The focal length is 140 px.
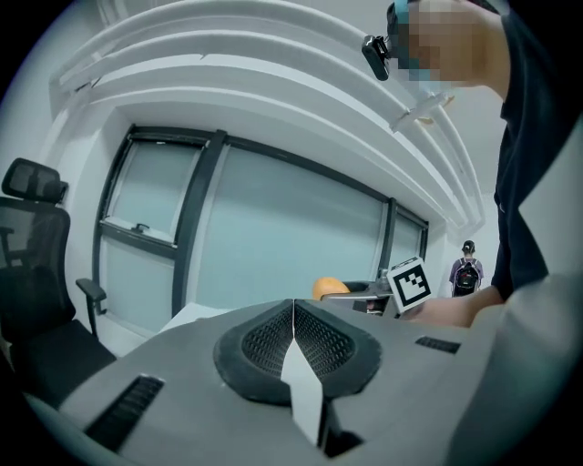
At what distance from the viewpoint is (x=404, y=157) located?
35.65 inches

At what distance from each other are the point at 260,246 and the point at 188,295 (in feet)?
2.206

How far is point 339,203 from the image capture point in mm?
1165

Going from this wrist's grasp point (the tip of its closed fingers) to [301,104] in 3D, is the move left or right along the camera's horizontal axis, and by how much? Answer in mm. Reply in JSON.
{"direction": "right", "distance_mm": 50}

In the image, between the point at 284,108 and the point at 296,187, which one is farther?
the point at 296,187

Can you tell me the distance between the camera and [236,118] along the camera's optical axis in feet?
2.265

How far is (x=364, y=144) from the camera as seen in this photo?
2.790ft

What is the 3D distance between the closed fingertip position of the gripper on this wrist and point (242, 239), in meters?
0.920

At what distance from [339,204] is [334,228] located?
8.85 inches

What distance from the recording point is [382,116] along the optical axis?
0.626 m

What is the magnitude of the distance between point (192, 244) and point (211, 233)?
0.508ft

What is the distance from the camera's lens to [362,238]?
1.231 metres

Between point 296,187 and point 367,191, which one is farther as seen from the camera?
point 367,191

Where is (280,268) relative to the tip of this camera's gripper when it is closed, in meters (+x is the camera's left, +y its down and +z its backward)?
(0.100, 0.230, -0.910)

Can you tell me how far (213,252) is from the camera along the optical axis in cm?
90.1

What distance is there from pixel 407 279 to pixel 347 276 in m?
1.107

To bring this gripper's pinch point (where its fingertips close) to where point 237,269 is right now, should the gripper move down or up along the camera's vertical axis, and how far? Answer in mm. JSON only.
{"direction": "down", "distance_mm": 224}

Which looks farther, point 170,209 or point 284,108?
point 170,209

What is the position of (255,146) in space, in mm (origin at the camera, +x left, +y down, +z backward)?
(279, -645, -930)

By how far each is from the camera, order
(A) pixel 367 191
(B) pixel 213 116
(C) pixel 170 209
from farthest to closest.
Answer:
(A) pixel 367 191 → (C) pixel 170 209 → (B) pixel 213 116

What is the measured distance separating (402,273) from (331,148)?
91.1 cm

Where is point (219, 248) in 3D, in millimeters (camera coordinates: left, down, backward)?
(517, 124, -914)

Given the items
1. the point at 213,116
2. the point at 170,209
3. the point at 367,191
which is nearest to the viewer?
the point at 213,116

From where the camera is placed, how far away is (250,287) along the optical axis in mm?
959

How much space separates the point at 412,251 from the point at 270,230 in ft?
5.961

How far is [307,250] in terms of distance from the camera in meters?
1.080

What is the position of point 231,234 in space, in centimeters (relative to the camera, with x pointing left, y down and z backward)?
(43.2, 1.9, -93.7)
